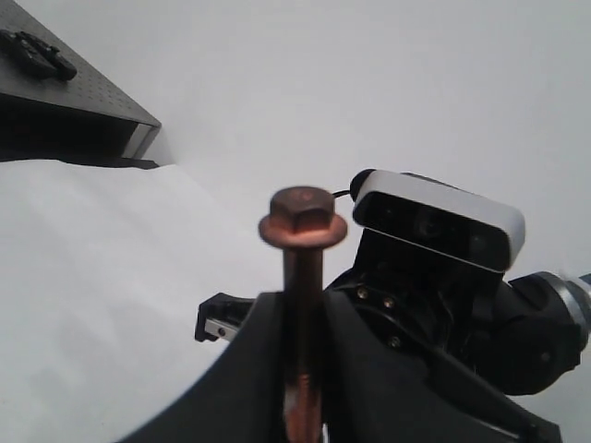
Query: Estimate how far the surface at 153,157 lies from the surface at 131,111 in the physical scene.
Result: It comes to 10.3 cm.
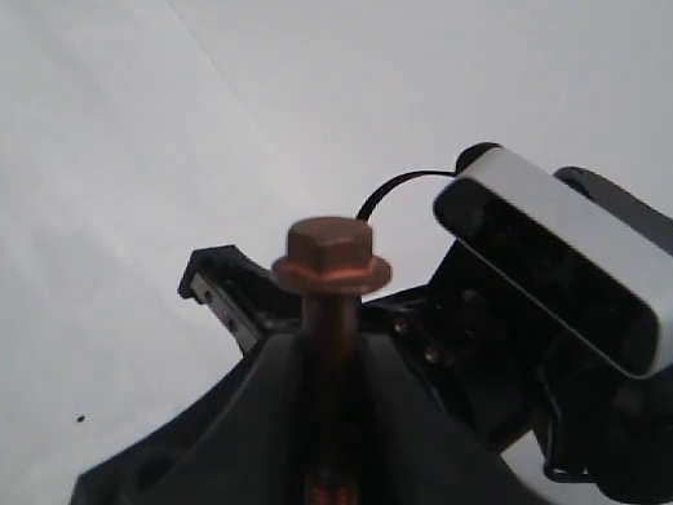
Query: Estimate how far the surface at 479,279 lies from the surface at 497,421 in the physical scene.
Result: It comes to 4.2 cm.
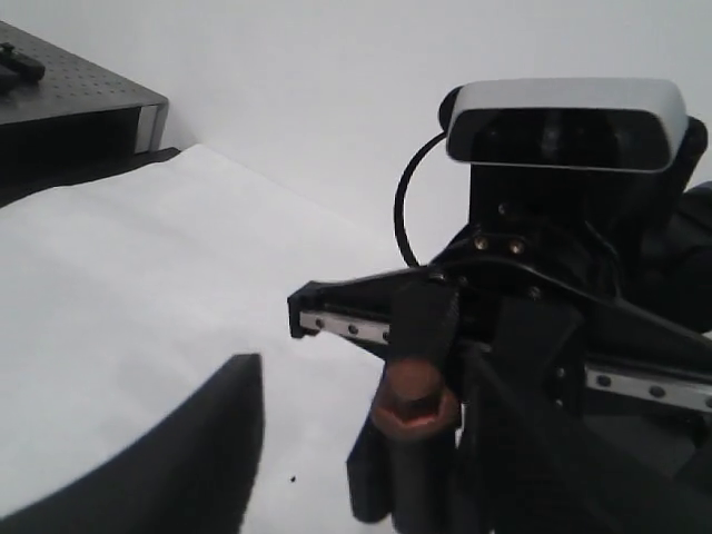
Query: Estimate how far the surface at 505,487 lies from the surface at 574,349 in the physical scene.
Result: It comes to 7.2 cm.
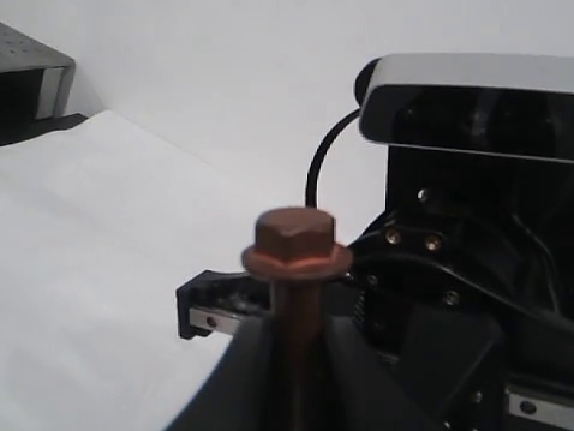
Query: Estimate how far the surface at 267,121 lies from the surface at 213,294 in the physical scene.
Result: It comes to 57.7 cm.
